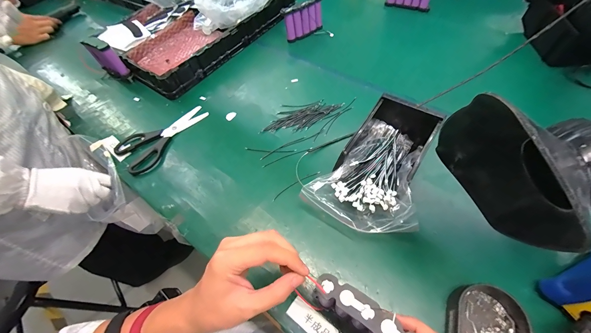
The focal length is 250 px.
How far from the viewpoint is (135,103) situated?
23.61 inches

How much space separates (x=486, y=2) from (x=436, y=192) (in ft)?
2.207

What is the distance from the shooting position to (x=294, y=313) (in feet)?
1.062

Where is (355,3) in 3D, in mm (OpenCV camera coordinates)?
(205, -559, 853)

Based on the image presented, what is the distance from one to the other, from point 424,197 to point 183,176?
41.7 centimetres

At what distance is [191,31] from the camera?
0.706m

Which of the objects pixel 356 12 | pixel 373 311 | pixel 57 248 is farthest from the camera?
pixel 356 12

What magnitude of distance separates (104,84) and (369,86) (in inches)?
26.77

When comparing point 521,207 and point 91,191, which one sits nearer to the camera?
point 521,207

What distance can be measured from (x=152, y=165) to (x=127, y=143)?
88 millimetres

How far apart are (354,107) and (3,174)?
595mm

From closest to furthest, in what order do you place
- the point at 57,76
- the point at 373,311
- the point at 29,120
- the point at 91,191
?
the point at 373,311, the point at 91,191, the point at 29,120, the point at 57,76

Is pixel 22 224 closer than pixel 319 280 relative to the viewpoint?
No

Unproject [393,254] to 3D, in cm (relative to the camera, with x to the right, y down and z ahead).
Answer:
(14.0, 12.6, 35.6)

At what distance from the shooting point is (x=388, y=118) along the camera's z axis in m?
0.457

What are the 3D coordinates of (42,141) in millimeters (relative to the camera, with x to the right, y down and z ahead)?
(-538, -54, 530)

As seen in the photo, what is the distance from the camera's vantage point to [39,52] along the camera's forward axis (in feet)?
2.686

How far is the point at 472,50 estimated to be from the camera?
622mm

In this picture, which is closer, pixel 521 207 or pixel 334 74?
pixel 521 207

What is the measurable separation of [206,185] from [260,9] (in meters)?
0.489

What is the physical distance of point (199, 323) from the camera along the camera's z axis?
0.812 ft

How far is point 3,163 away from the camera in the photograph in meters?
0.387

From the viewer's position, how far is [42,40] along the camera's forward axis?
2.751ft
